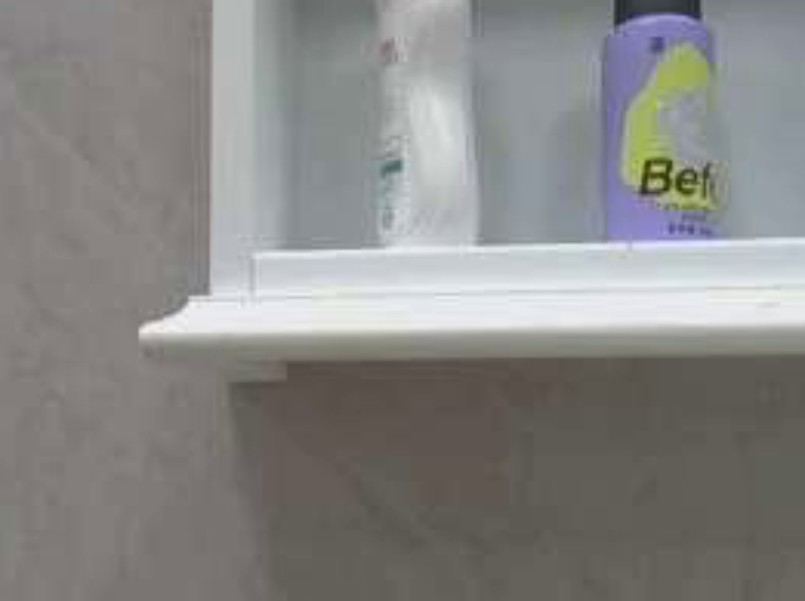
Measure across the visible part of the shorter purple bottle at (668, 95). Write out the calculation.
Physical span ≈ 4.1 cm
Endpoints: (602, 95), (710, 95)
Apparent span = 710 − 602 = 108 px
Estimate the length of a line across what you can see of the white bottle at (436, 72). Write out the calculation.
Physical span ≈ 3.6 cm
Endpoints: (380, 72), (470, 72)
Apparent span = 470 − 380 = 90 px
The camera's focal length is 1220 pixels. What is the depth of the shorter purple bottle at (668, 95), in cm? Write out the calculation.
Distance from the camera = focal length × physical span ÷ apparent span = 1220 × 4.1 ÷ 108 = 46.3 cm
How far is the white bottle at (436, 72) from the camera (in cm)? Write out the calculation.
Distance from the camera = focal length × physical span ÷ apparent span = 1220 × 3.6 ÷ 90 = 48.8 cm
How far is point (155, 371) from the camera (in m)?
0.585
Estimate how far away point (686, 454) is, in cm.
53.5
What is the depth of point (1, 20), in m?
0.599
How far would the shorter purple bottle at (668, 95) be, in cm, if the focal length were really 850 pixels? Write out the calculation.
Distance from the camera = focal length × physical span ÷ apparent span = 850 × 4.1 ÷ 108 = 32.3 cm
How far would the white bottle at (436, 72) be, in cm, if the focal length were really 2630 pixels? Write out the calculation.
Distance from the camera = focal length × physical span ÷ apparent span = 2630 × 3.6 ÷ 90 = 105.2 cm
